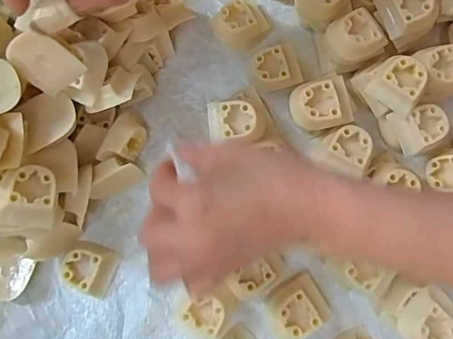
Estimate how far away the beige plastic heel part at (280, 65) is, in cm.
40.3
